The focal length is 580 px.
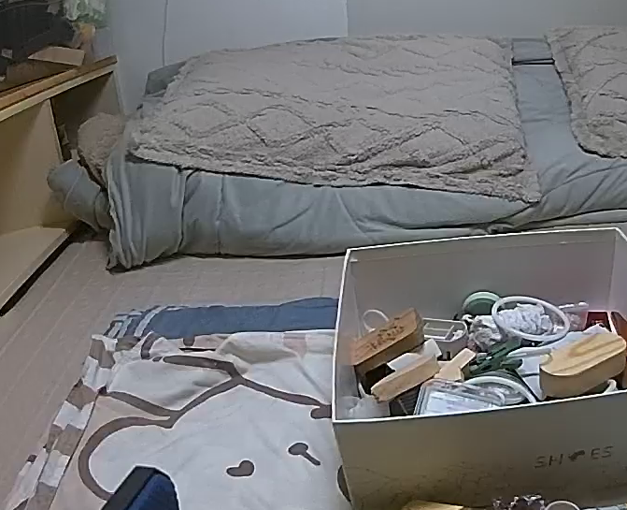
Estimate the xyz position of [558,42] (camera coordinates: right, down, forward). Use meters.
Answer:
(0.514, -0.478, 1.115)

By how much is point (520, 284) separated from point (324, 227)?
0.375m

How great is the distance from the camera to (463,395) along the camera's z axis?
461 millimetres

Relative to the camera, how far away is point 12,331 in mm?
768

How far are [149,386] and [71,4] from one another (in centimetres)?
86.2

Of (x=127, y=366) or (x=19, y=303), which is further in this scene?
(x=19, y=303)

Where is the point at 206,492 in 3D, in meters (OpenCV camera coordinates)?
(-0.102, 0.207, 0.476)

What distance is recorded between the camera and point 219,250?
93.9 centimetres

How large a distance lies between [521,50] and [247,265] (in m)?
0.760

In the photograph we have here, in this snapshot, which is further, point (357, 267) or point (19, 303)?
point (19, 303)

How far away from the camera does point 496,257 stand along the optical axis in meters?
0.603

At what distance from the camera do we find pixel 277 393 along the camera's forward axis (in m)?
0.598

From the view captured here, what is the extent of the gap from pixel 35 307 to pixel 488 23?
42.48 inches

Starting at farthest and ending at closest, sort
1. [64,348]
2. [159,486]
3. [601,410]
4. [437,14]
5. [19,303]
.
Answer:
[437,14], [19,303], [64,348], [601,410], [159,486]

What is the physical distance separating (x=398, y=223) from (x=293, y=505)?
54.8cm

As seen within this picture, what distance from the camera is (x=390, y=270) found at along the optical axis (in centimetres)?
62.2

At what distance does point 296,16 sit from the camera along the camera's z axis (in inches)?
48.48

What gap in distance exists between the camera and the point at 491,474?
402 millimetres

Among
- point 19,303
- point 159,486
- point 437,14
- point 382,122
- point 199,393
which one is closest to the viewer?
point 159,486

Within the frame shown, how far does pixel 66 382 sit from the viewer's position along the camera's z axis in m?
0.647

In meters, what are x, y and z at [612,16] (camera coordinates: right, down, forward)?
(0.677, -0.587, 1.144)

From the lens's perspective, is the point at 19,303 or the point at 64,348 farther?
the point at 19,303

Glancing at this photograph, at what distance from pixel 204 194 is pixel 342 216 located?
0.226 metres
